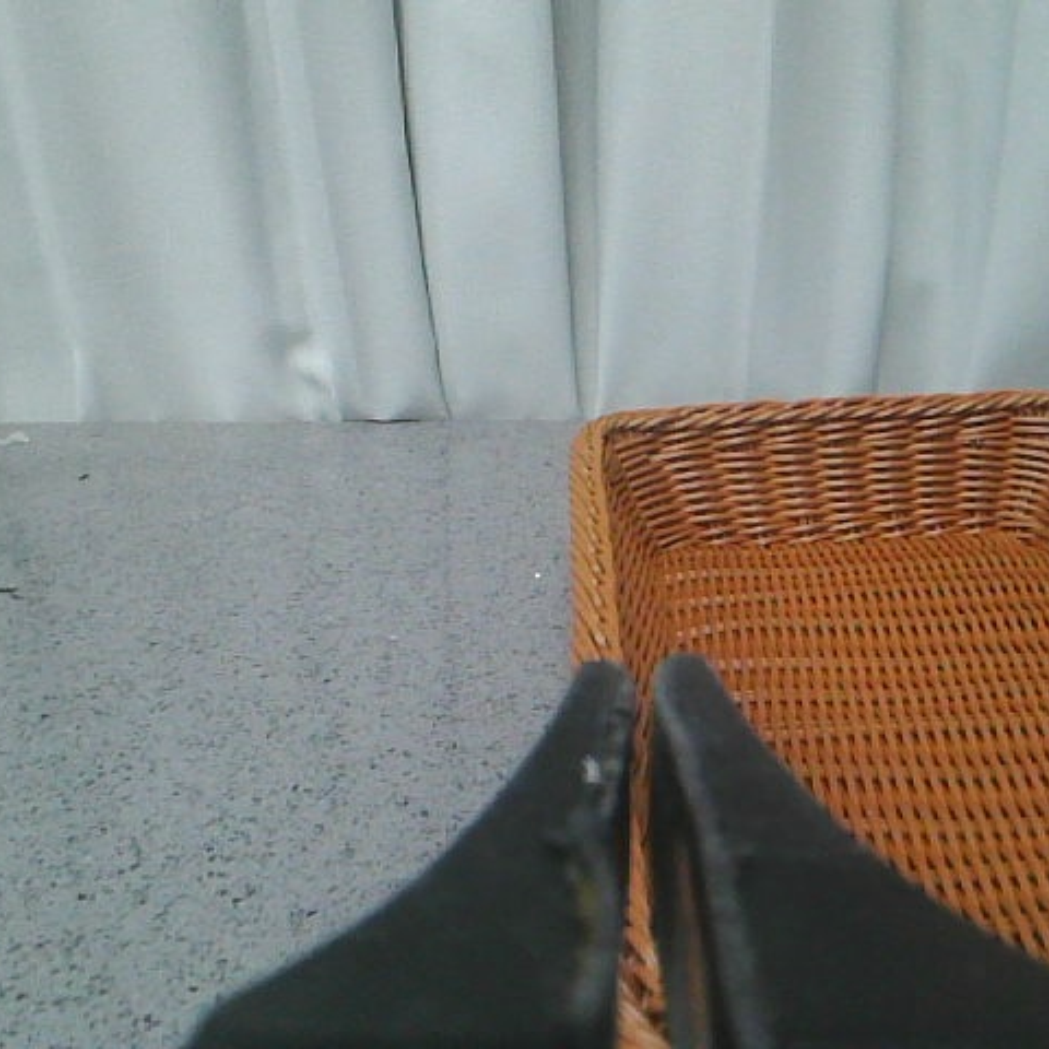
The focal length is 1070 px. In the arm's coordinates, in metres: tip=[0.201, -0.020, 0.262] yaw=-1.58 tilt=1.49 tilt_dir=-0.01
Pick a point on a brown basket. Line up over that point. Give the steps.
Brown basket: at (1032, 650)
Where the gripper would land: below the picture
Error right in the picture ≈ 0.155 m
Error up in the picture ≈ 0.243 m
Picture right, in the arm's axes = (cos(yaw), sin(yaw)) = (cos(-1.58), sin(-1.58)) = (-0.009, -1.000)
Picture up, in the arm's axes = (-sin(yaw), cos(yaw)) = (1.000, -0.009)
Move = error right · picture right + error up · picture up = 0.155 · (-0.009, -1.000) + 0.243 · (1.000, -0.009) = (0.242, -0.157) m
Target = tip + move = (0.201, -0.020) + (0.242, -0.157) = (0.443, -0.177) m
Distance to move = √(0.242² + (-0.157)²) = 0.288 m
Lined up to begin with (within 0.02 m)? 0.288 ≥ 0.02, so no
